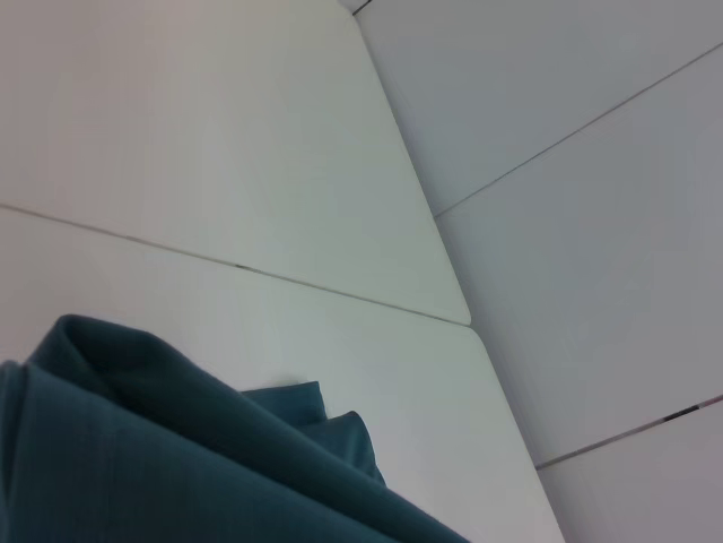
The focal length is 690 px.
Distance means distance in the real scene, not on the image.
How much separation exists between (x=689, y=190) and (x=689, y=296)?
0.425 ft

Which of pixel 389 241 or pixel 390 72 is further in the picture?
pixel 390 72

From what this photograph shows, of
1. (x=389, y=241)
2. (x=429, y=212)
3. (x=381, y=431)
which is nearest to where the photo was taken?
(x=381, y=431)

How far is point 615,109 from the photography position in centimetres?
90.5

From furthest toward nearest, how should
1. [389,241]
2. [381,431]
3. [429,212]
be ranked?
[429,212], [389,241], [381,431]

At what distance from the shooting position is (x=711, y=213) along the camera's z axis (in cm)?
82.5

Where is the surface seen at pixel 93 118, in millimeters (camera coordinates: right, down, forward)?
(-189, -114, 502)

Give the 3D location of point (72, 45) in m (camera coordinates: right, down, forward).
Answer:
(-0.212, -0.173, 0.522)

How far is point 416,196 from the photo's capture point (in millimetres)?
993

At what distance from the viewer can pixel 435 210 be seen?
1027 millimetres

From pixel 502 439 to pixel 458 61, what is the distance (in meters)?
0.559

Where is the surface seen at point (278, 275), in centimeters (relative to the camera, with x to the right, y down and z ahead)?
(-6.7, -0.1, 60.1)

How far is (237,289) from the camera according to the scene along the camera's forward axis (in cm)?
54.4

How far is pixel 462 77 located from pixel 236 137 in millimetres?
494

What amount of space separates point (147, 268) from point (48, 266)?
2.99 inches

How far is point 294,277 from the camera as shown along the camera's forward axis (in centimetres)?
61.9

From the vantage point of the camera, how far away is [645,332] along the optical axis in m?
0.849

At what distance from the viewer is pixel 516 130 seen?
3.198 feet

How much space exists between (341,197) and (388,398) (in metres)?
0.249

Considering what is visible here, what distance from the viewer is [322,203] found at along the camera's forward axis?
738 mm

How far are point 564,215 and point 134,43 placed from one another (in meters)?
0.584

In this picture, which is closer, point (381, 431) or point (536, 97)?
point (381, 431)

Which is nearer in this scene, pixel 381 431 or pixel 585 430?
pixel 381 431
